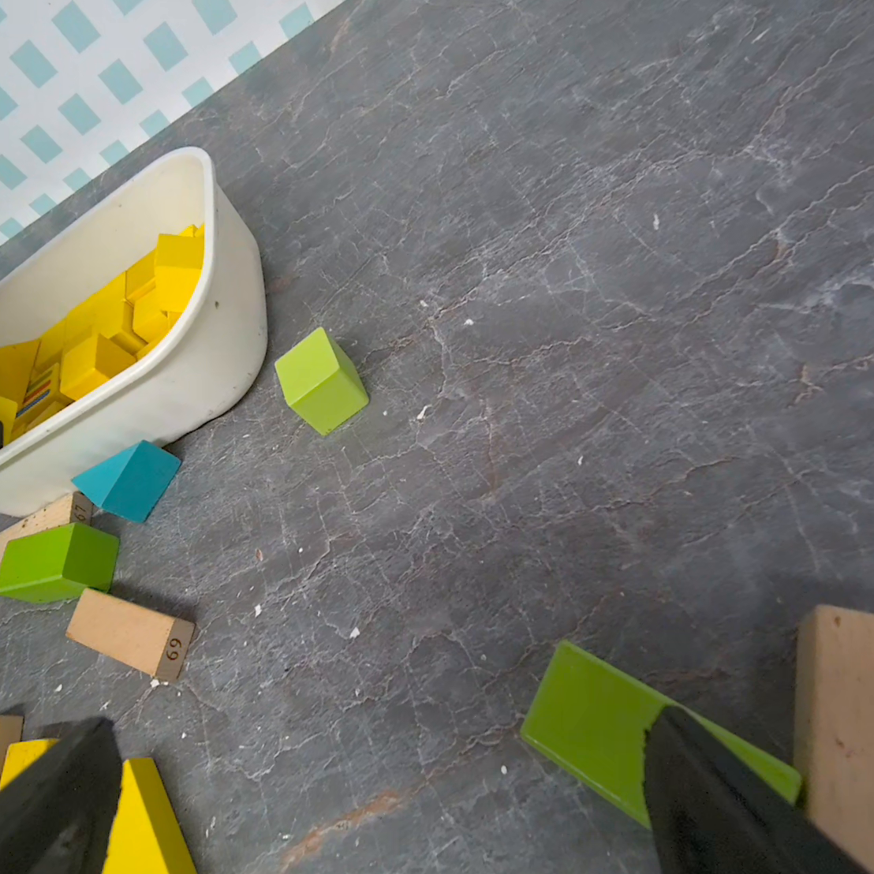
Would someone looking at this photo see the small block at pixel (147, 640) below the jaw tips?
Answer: No
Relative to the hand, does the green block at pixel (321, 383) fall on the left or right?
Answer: Left
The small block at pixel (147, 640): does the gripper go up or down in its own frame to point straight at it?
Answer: Down
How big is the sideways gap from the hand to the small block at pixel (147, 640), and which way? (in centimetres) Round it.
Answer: Left by 11 cm
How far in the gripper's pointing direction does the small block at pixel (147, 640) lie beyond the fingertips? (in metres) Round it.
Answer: 0.12 m
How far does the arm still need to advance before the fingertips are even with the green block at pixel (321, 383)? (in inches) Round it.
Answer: 7 in
